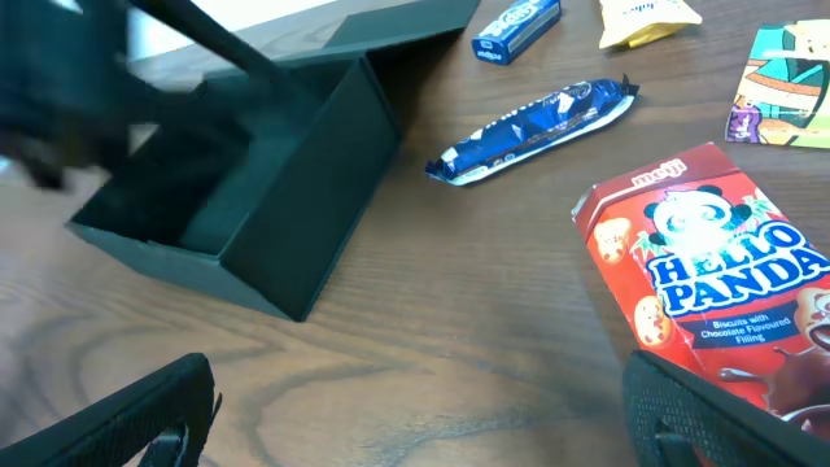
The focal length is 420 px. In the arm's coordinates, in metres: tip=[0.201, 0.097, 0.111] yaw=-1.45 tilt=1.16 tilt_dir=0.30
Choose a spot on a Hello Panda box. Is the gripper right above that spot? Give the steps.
Hello Panda box: pixel (708, 280)
Where the gripper would land: below the image
Gap right in the image ≈ 0.090 m
Gap up in the image ≈ 0.057 m
Image right, in the arm's axes = (cos(yaw), sin(yaw)) = (cos(-1.45), sin(-1.45)) = (0.121, -0.993)
Image up, in the arm's axes = (-sin(yaw), cos(yaw)) = (0.993, 0.121)
Move = gap right * image right + gap up * image up = 0.090 * (0.121, -0.993) + 0.057 * (0.993, 0.121) = (0.067, -0.082) m
Target = tip + move = (0.201, 0.097) + (0.067, -0.082) = (0.268, 0.015) m
Length of the move = sqrt(0.067^2 + (-0.082)^2) = 0.106 m
Lined up (within 0.02 m)? 0.106 >= 0.02, so no
